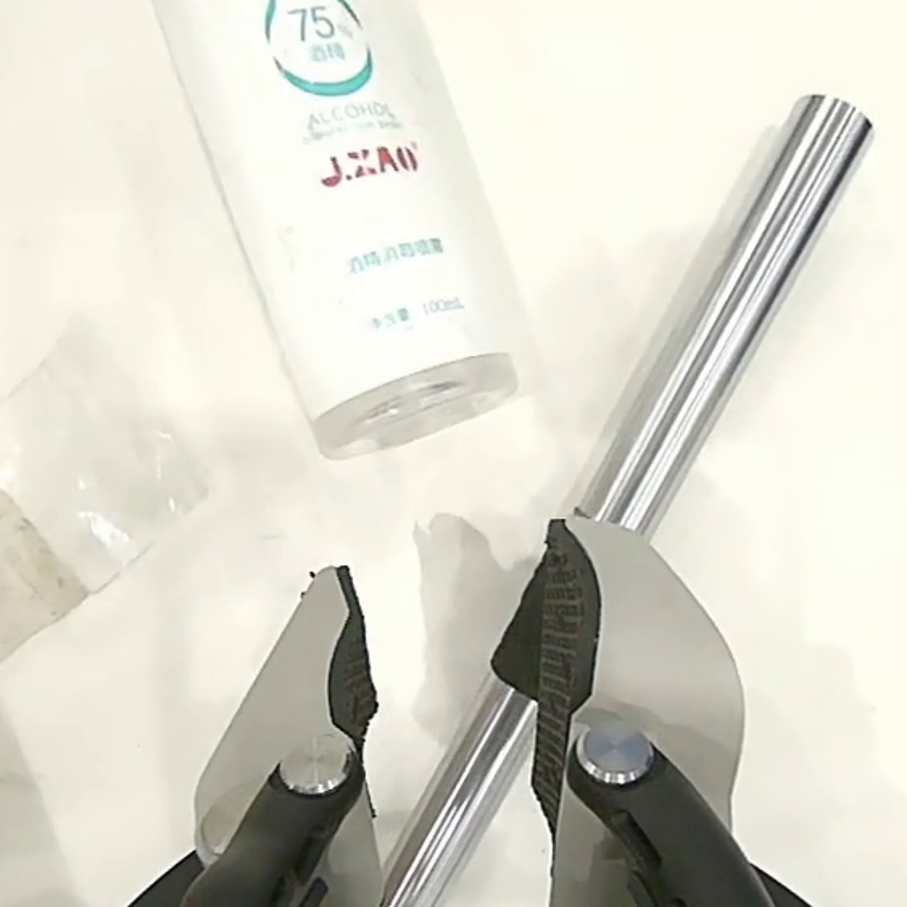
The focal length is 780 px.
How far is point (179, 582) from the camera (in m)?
0.177
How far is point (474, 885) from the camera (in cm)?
17.7
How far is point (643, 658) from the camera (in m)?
0.100
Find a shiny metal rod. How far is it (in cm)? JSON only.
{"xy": [669, 414], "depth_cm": 15.3}
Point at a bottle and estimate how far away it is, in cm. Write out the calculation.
Position in the image: (339, 160)
Edge pixels: (195, 116), (408, 36)
Span in the image = sqrt((408 - 195)**2 + (116 - 36)**2) = 228 px
True span ~ 3.9 cm
Distance = focal length * true span / span in the image = 780 * 3.9 / 228 = 13.3 cm
